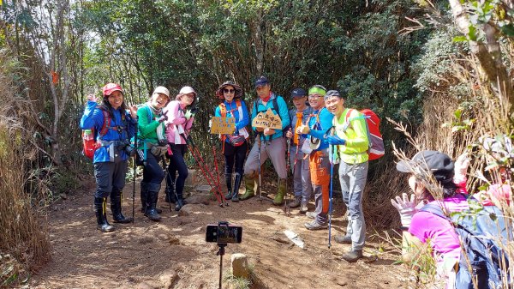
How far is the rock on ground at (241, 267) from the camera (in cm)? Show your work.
Edges: (240, 253), (240, 277)
Actual size ≈ 23.7 cm
Size in pixels = 277 - 253 = 24 px
Focal length ≈ 410 px
Distance = focal length · actual size / size in pixels = 410 · 23.7 / 24 = 404.9 cm
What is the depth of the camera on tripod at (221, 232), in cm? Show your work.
Edges: (205, 232), (242, 232)
Actual size ≈ 29.6 cm
Size in pixels = 242 - 205 = 37 px
Distance = focal length · actual size / size in pixels = 410 · 29.6 / 37 = 328.0 cm
